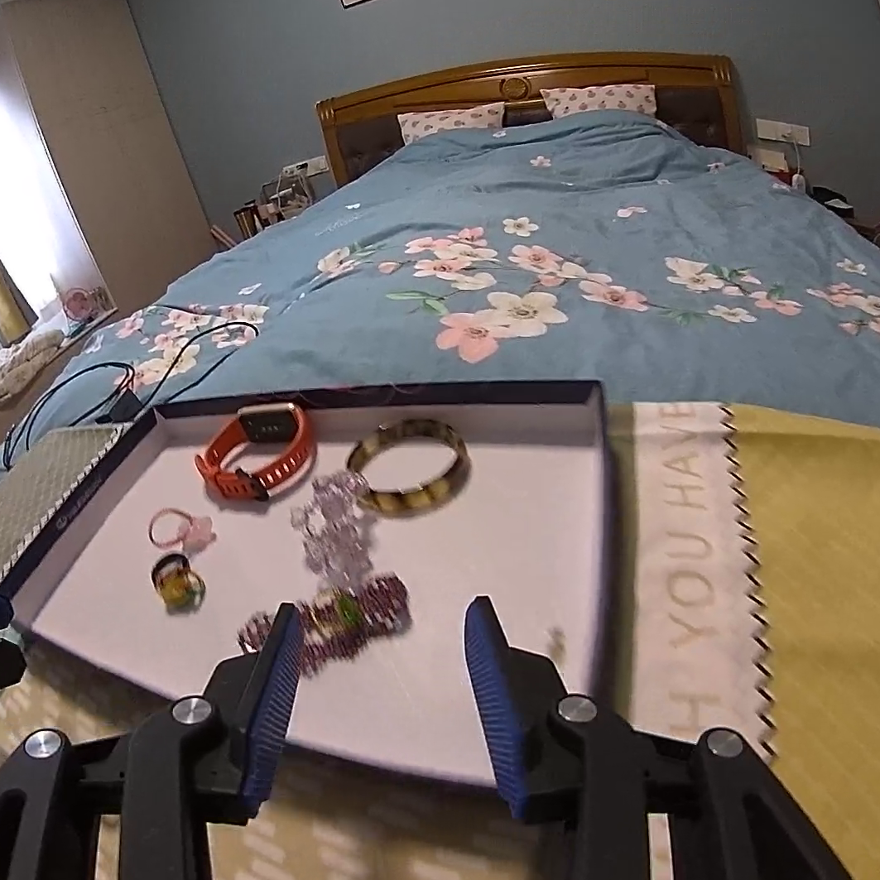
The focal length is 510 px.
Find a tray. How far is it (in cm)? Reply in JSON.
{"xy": [527, 532], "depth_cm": 20.9}
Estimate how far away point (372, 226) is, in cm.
86.9
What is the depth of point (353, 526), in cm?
22.8
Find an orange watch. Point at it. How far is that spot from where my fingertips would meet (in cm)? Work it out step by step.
Where the fingertips would meet: at (385, 631), depth ~ 12.9 cm
Orange watch: at (270, 424), depth ~ 30.0 cm
Ahead = object depth - fingertip depth = 30.0 - 12.9 = 17.1 cm
Right of the fingertips ~ -6.8 cm
Down from the fingertips ~ -7.7 cm
Distance = sqrt(ahead**2 + right**2 + down**2) = sqrt(17.1**2 + (-6.8)**2 + (-7.7)**2) = 19.9 cm
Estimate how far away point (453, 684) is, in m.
0.168
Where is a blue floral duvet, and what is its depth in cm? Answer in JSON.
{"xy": [619, 252], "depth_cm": 66.8}
